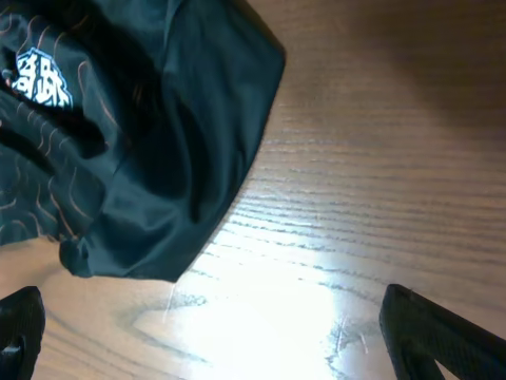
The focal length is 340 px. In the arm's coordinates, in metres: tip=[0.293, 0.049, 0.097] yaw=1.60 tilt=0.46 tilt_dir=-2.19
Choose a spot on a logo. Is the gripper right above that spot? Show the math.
Logo: at (40, 83)
Spot straight below the gripper: (281, 222)
Gap right in the image ≈ -0.145 m
Gap up in the image ≈ 0.080 m
Image right, in the arm's axes = (cos(yaw), sin(yaw)) = (cos(1.60), sin(1.60)) = (-0.029, 1.000)
Image up, in the arm's axes = (-sin(yaw), cos(yaw)) = (-1.000, -0.029)
Move = gap right × image right + gap up × image up = -0.145 × (-0.029, 1.000) + 0.080 × (-1.000, -0.029) = (-0.076, -0.147) m
Goal = tip + move = (0.293, 0.049) + (-0.076, -0.147) = (0.217, -0.098) m
Length of the move = √((-0.076)² + (-0.147)²) = 0.165 m
Lined up (within 0.02 m)? 0.165 ≥ 0.02, so no
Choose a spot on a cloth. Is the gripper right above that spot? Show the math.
Cloth: at (73, 111)
Spot straight below the gripper: (281, 222)
Gap right in the image ≈ -0.122 m
Gap up in the image ≈ 0.064 m
Image right, in the arm's axes = (cos(yaw), sin(yaw)) = (cos(1.60), sin(1.60)) = (-0.029, 1.000)
Image up, in the arm's axes = (-sin(yaw), cos(yaw)) = (-1.000, -0.029)
Move = gap right × image right + gap up × image up = -0.122 × (-0.029, 1.000) + 0.064 × (-1.000, -0.029) = (-0.060, -0.124) m
Goal = tip + move = (0.293, 0.049) + (-0.060, -0.124) = (0.233, -0.075) m
Length of the move = √((-0.060)² + (-0.124)²) = 0.138 m
Lined up (within 0.02 m)? 0.138 ≥ 0.02, so no
